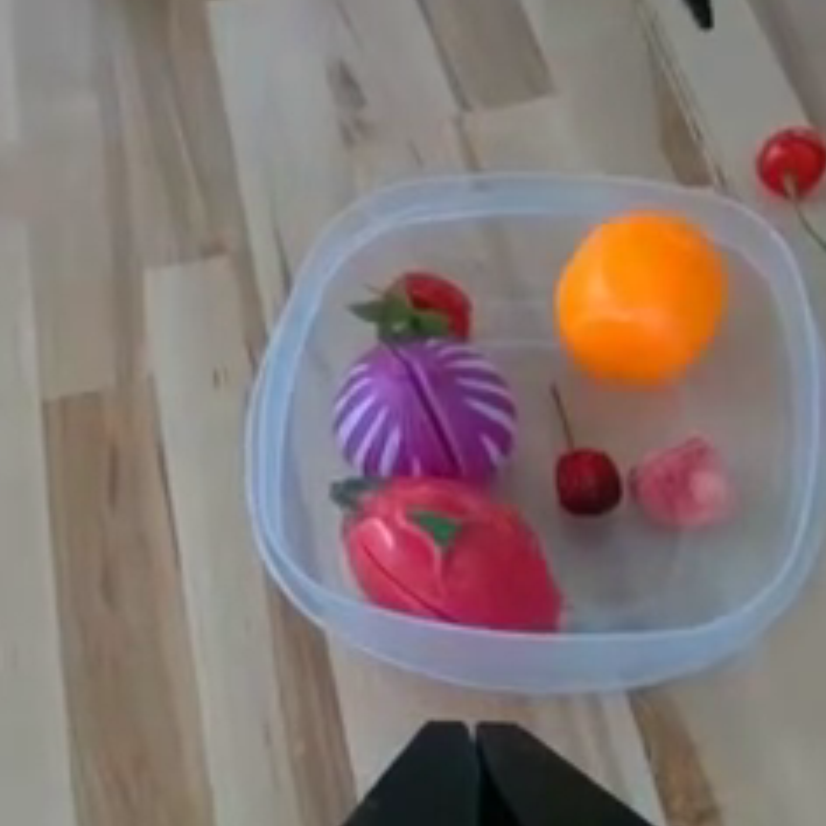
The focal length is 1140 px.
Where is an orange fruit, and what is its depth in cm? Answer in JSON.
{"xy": [645, 274], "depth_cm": 35.8}
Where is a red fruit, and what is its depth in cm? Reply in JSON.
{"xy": [442, 554], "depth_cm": 33.1}
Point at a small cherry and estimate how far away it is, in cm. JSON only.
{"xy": [593, 488], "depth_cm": 36.1}
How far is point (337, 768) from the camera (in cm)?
34.9
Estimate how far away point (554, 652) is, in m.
0.34
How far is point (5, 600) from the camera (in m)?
0.39
